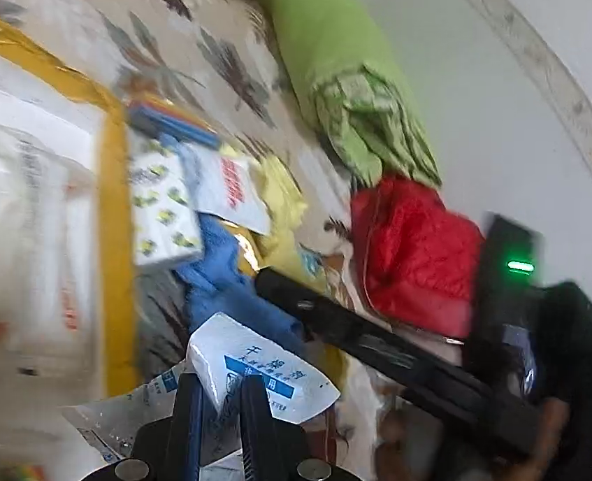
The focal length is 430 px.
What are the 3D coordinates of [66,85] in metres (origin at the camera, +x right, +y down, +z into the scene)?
(-0.137, -0.101, 0.229)

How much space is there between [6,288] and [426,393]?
193mm

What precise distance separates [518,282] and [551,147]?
32.37 inches

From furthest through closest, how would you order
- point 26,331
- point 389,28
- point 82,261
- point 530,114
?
point 389,28
point 530,114
point 82,261
point 26,331

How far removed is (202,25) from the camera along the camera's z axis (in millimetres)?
537

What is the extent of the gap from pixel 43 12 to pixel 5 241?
8.53 inches

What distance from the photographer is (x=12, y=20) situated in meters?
0.233

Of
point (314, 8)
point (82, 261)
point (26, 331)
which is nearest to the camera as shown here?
point (26, 331)

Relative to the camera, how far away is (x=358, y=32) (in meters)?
0.606

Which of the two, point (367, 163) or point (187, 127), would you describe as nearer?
point (187, 127)

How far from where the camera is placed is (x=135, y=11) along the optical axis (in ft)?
1.308

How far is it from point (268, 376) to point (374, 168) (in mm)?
608

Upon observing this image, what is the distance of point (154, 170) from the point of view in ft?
0.816

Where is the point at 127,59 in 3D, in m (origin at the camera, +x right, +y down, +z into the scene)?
(-0.145, -0.168, 0.346)

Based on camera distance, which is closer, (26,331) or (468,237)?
(26,331)

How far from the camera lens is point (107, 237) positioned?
21.2cm

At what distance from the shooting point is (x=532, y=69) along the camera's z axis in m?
0.865

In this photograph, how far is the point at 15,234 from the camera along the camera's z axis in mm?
175

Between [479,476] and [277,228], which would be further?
[277,228]

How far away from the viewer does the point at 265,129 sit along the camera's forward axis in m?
0.555

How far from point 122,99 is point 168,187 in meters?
0.118

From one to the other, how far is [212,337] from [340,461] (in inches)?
12.50

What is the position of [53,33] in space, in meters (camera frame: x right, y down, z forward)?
(-0.177, -0.167, 0.268)
